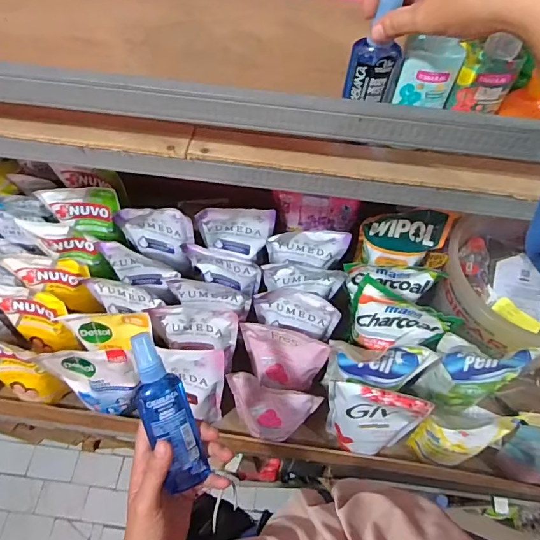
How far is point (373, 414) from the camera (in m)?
0.595
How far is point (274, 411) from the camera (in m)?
0.599
